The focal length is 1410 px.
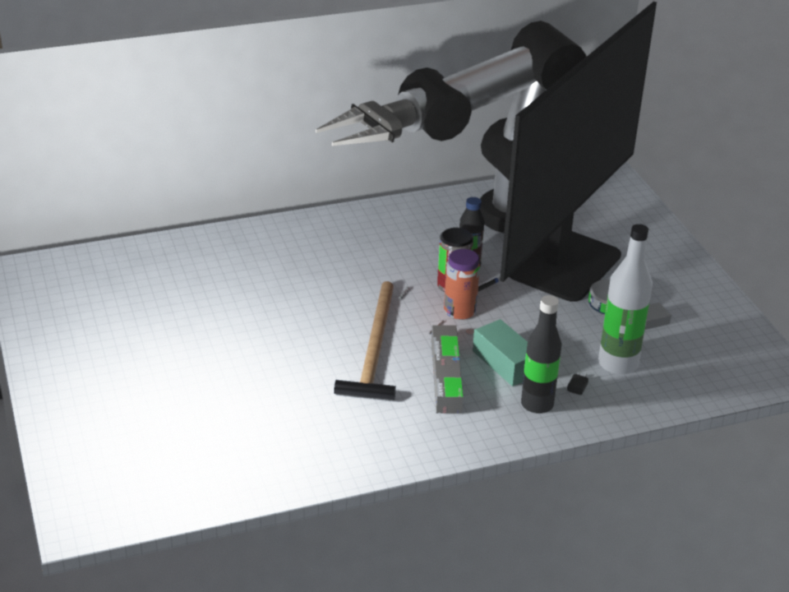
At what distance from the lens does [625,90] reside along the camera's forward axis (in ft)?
9.314

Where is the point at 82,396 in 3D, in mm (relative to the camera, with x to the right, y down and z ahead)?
(-559, 181, 2533)

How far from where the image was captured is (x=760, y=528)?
327.4cm

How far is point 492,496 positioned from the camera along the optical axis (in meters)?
3.330

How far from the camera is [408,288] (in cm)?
281.6

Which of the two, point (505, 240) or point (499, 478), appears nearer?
point (505, 240)

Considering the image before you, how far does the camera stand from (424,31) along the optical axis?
2961 mm

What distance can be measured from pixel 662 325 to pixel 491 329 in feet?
1.178

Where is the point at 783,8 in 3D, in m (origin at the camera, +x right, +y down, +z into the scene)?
(1.531, -1.130, 5.560)

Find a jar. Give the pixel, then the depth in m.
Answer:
[462, 284], 2.693 m

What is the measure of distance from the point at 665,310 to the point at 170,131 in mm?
1064

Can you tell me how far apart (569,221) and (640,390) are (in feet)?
1.409

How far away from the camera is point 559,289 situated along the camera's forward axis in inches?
111.28

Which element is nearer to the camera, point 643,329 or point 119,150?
point 643,329

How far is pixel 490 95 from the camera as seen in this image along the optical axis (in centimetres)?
282.9

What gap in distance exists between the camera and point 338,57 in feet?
9.608

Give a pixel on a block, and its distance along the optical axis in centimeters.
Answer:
(501, 350), 259.2 centimeters

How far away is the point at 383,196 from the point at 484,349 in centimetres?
65.8

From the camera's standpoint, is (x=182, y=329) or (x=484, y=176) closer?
(x=182, y=329)
